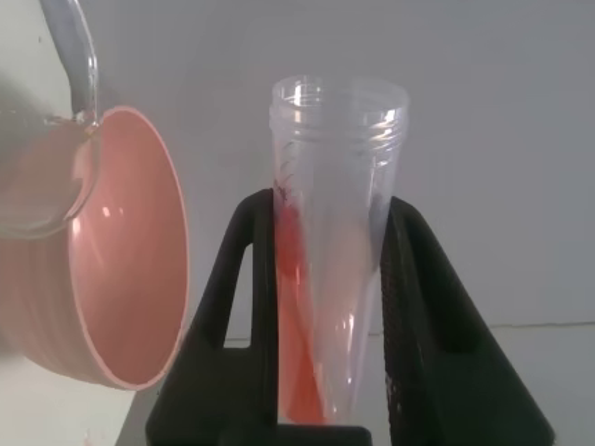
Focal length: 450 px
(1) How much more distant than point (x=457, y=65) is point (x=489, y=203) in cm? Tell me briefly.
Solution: Around 5.6 centimetres deeper.
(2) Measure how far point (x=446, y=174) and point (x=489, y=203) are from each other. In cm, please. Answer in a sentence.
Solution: The distance is about 4.6 centimetres.
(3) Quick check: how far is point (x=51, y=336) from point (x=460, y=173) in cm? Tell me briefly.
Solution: Estimated: 29.2 centimetres.
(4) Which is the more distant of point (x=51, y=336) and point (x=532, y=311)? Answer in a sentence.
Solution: Point (x=532, y=311) is the more distant one.
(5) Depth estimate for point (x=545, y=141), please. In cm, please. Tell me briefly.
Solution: About 33.4 centimetres from the camera.
